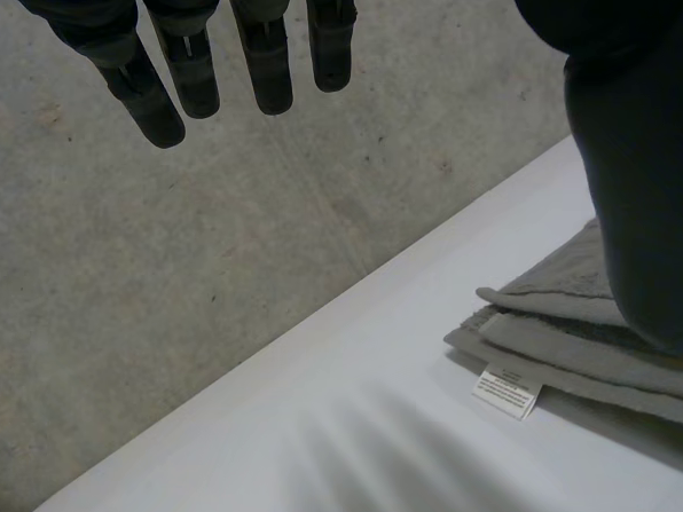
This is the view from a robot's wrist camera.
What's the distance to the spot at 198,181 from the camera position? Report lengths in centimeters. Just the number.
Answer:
62.4
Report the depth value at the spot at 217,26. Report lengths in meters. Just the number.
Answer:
0.628
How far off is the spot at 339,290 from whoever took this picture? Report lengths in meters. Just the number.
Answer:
0.685
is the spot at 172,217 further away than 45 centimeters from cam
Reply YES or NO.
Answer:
YES.
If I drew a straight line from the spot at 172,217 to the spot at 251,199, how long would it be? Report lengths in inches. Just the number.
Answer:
4.3
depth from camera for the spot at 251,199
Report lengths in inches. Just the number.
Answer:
25.4
